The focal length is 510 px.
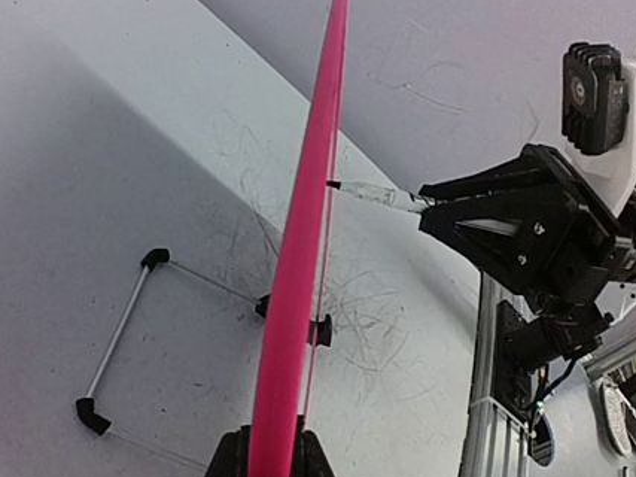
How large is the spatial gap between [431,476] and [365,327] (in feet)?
0.541

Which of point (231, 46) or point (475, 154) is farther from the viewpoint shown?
point (475, 154)

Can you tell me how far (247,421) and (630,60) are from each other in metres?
0.337

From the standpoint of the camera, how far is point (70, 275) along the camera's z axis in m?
0.324

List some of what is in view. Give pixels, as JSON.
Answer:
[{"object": "thin wire stand", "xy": [115, 342]}]

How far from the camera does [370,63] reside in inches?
27.74

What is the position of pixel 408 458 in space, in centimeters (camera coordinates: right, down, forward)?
(8.7, 20.5, 44.1)

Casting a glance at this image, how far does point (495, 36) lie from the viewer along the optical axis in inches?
25.06

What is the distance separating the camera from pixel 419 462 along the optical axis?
1.461 feet

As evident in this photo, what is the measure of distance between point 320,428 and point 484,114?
505mm

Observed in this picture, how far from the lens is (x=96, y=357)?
0.305 m

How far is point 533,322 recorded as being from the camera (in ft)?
2.059

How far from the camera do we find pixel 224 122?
55.1 cm

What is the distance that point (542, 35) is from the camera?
61.4 cm

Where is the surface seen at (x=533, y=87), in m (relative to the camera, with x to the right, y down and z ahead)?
(0.309, -0.206, 0.653)

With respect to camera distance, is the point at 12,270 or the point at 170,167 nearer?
the point at 12,270

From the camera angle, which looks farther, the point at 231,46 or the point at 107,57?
the point at 231,46

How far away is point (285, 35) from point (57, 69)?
0.389m
